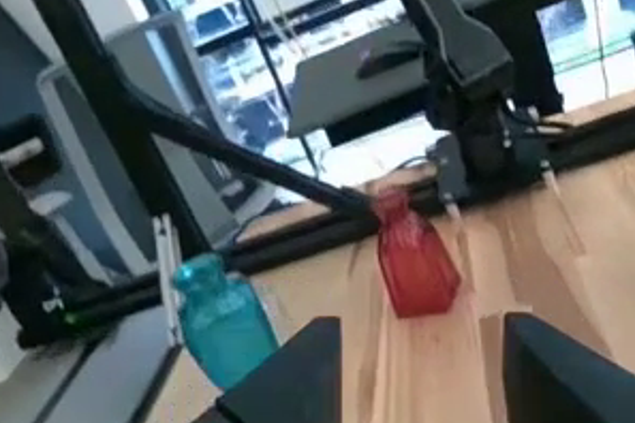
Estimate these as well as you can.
| the red vase at [422, 278] length estimate (centimeters) | 11.1 |
| sensor-to-red vase at [422, 278] distance (centimeters) | 59.8 |
| the red vase at [422, 278] est. width (centimeters) | 5.8 |
